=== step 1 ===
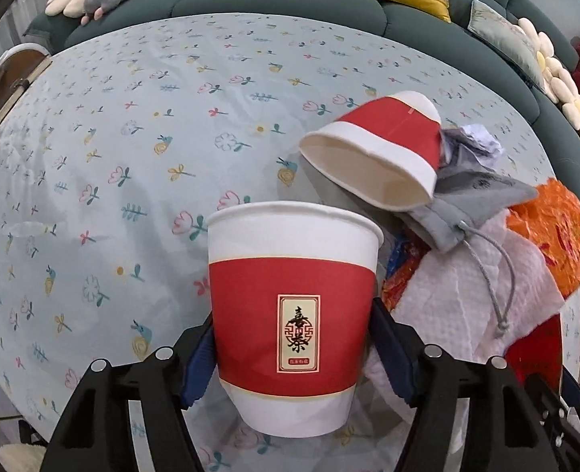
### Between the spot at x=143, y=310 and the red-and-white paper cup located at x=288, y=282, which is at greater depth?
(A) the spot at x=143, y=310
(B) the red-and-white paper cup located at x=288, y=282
(A)

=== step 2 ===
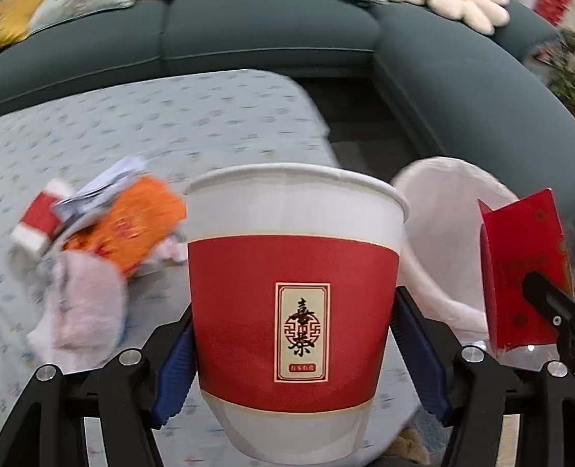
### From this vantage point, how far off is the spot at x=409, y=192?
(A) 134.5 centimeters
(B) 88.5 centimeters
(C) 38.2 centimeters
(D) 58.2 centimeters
(C)

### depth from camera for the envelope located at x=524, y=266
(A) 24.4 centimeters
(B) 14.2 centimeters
(B)

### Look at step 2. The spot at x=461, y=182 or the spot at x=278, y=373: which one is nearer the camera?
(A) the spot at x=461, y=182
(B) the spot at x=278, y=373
(B)

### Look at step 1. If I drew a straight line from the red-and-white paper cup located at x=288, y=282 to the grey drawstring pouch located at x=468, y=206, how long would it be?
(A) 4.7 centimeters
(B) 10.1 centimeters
(B)

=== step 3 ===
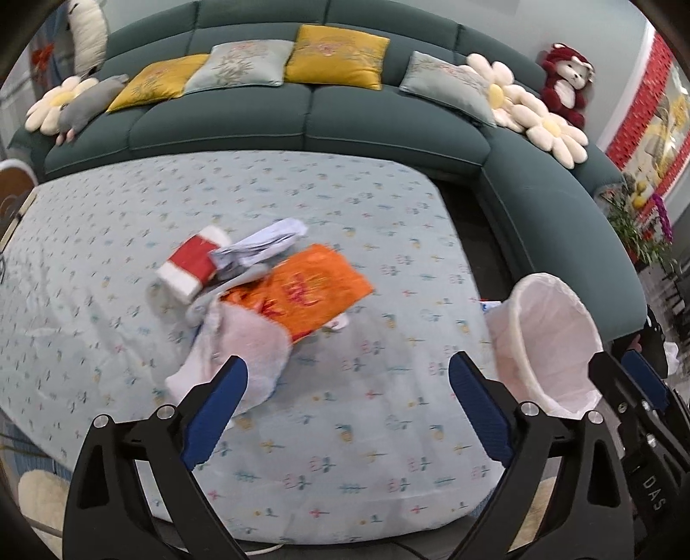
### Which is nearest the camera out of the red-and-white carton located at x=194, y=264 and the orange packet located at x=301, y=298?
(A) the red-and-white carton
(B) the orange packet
(B)

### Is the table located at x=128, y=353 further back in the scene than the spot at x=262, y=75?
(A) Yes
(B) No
(B)

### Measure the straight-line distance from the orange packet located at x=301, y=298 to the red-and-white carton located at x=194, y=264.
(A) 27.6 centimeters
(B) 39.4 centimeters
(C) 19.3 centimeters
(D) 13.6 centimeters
(D)

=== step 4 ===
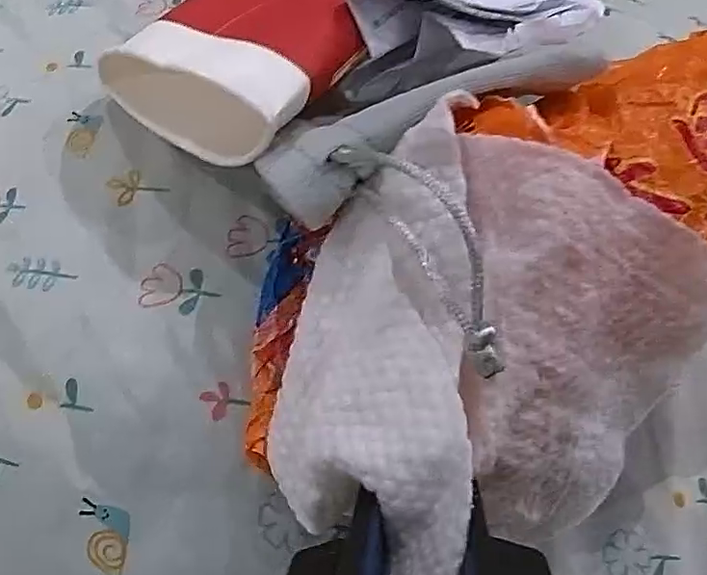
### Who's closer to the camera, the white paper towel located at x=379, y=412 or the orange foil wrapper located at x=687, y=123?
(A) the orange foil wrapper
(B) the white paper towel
(B)

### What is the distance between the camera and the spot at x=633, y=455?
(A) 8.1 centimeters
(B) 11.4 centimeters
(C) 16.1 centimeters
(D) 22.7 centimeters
(C)

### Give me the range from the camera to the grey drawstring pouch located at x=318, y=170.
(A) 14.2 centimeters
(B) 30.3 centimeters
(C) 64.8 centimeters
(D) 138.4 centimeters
(A)

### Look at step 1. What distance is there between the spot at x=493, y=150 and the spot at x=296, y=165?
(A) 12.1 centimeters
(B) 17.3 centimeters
(B)

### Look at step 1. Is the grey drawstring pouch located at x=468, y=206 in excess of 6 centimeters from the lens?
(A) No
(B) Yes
(B)

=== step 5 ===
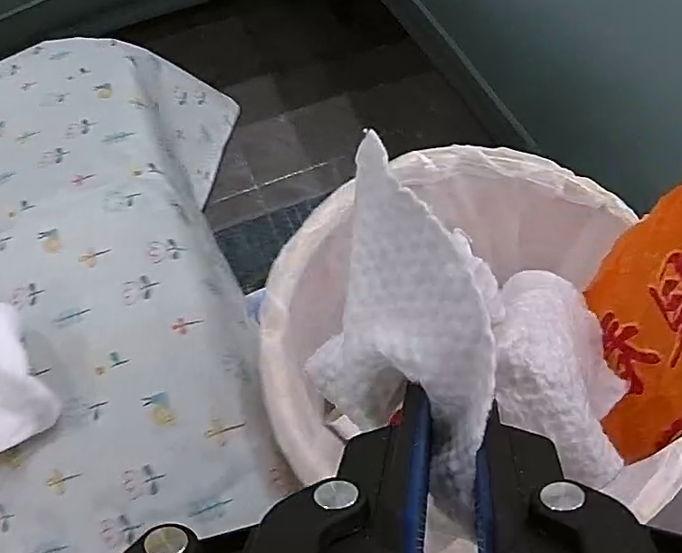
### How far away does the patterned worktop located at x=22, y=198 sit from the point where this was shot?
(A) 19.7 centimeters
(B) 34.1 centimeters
(B)

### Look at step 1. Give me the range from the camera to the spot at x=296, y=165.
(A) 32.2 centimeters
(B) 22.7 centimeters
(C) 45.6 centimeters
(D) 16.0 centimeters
(D)

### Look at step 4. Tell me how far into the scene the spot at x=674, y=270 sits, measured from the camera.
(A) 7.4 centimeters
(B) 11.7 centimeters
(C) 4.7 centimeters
(B)

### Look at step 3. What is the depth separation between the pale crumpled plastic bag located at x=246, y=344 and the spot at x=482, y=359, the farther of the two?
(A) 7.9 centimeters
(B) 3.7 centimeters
(A)

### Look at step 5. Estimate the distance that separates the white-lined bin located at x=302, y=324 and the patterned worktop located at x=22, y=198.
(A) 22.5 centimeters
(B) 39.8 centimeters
(A)

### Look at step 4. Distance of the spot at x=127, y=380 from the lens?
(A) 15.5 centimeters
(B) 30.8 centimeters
(A)

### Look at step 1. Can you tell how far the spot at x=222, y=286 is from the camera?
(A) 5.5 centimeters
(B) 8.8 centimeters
(B)

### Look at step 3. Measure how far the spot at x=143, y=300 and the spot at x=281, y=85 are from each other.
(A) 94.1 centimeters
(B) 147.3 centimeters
(A)

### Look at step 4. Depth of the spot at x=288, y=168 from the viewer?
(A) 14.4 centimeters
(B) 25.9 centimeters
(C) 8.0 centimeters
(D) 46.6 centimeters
(A)

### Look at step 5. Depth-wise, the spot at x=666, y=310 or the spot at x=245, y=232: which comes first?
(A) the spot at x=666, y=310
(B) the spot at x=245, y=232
(A)

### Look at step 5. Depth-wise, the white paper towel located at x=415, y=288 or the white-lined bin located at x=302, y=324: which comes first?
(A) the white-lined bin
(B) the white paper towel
(B)

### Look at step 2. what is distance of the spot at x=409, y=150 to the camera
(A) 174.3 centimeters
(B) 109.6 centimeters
(B)

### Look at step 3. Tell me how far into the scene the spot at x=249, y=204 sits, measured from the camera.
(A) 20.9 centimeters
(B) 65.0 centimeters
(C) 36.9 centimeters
(C)

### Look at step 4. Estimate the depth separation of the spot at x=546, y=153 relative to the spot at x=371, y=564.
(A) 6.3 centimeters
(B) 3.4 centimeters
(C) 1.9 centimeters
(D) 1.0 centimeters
(B)

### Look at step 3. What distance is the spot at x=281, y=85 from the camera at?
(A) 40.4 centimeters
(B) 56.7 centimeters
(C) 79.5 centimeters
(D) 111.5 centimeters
(C)

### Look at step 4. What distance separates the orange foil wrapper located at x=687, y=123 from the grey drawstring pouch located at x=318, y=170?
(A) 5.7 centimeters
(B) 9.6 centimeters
(B)

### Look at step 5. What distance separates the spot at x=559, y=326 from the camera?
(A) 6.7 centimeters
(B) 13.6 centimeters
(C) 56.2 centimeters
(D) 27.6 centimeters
(B)

